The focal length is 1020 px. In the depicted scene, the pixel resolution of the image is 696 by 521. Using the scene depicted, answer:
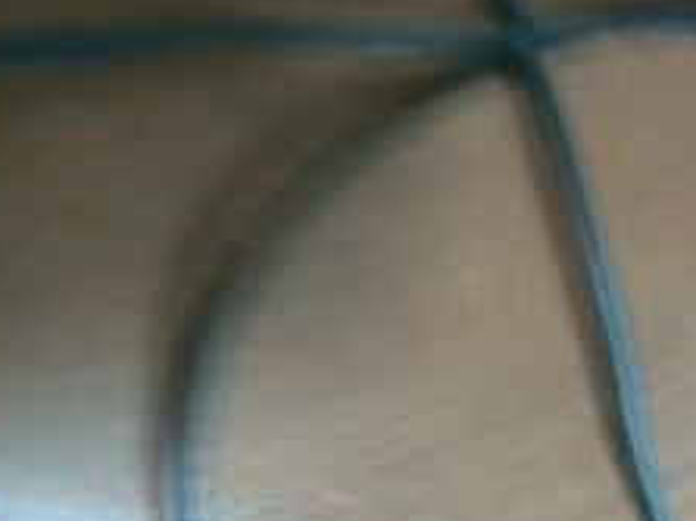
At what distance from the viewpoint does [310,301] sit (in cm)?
17.2

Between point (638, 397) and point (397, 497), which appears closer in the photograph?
point (397, 497)

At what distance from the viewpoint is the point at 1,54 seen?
0.151 m

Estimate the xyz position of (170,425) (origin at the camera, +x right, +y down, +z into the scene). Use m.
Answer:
(-0.027, 0.026, 0.161)

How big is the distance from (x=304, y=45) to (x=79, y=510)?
3.19 inches

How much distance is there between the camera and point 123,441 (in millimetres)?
158

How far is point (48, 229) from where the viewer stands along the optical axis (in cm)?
15.3

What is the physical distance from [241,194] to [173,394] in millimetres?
33

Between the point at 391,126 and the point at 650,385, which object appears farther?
the point at 650,385

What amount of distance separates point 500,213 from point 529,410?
0.038 meters

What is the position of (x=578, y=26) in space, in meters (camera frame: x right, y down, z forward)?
(0.046, -0.046, 0.196)

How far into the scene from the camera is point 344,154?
17.4 centimetres

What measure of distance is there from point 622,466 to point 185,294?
0.318 feet

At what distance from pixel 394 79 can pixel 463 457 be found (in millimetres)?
69

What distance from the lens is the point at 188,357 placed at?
163 mm

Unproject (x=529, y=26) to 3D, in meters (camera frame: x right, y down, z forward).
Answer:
(0.035, -0.045, 0.191)

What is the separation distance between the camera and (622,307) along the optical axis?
0.201 metres

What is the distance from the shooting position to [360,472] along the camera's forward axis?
176 millimetres

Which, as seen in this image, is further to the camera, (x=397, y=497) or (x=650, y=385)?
(x=650, y=385)

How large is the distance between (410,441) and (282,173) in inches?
2.06

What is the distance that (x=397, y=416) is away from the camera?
7.04 inches
